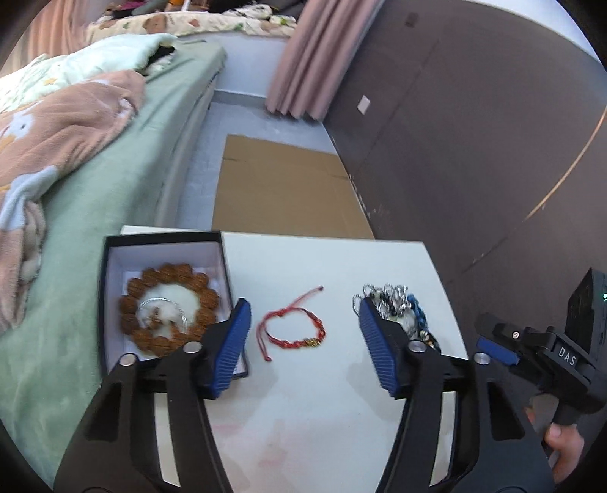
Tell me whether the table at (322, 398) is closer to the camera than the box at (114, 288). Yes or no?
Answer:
No
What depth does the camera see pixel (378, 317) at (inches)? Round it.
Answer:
Somewhere near 4 inches.
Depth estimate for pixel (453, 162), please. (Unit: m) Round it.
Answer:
Roughly 0.64 meters.
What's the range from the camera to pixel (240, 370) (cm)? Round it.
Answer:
Maybe 13 centimeters.
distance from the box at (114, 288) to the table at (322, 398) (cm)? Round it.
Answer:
21 centimeters
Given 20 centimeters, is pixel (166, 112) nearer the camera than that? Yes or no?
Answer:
No
